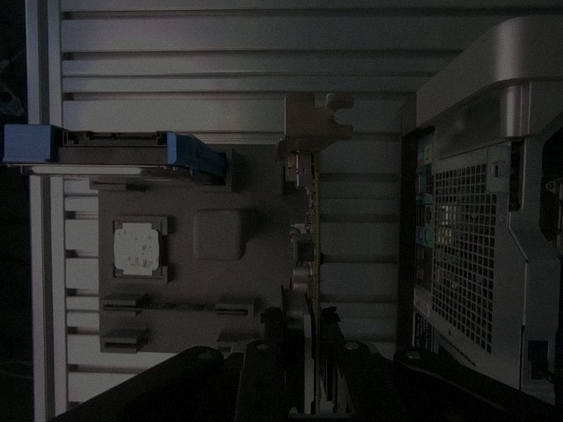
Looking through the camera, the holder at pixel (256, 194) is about 34 cm away.
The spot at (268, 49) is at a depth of 34 cm.
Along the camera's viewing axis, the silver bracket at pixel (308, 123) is 13 cm out.
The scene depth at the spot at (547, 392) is 17 cm.
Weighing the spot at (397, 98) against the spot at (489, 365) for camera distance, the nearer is the spot at (489, 365).
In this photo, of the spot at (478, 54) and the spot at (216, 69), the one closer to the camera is the spot at (478, 54).
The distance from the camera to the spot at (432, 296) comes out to 28 cm.
